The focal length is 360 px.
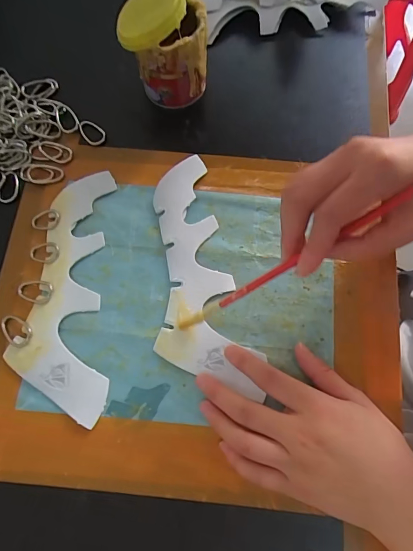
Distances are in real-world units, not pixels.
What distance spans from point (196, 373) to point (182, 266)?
3.58 inches

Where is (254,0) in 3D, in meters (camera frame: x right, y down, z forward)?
(0.053, -0.303, 0.396)

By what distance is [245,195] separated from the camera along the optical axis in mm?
339

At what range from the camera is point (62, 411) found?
284 mm

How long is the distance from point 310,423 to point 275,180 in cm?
21.6

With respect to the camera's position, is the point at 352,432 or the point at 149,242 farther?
the point at 149,242

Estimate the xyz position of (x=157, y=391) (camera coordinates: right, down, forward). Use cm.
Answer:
(-3.9, 9.3, 28.8)

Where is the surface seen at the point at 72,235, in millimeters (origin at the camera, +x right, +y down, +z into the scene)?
(-122, -36, 327)

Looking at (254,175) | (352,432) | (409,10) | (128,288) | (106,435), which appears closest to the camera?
(352,432)

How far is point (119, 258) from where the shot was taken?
32.4 centimetres

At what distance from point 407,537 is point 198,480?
138mm

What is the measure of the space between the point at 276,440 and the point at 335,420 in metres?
0.043

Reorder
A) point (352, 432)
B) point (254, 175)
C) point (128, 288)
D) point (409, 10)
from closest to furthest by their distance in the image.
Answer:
1. point (352, 432)
2. point (128, 288)
3. point (254, 175)
4. point (409, 10)

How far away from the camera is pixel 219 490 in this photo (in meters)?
0.265

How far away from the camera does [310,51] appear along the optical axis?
15.60 inches

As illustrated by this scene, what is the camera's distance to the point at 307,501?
24.9 cm

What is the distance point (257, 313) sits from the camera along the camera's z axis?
0.998ft

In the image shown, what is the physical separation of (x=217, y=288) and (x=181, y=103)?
195 mm

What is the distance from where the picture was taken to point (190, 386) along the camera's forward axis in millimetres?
289

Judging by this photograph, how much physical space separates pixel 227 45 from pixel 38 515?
1.588 feet

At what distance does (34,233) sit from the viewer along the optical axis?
0.332 meters

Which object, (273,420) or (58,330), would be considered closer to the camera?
(273,420)

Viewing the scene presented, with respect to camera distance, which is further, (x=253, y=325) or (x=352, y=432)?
(x=253, y=325)
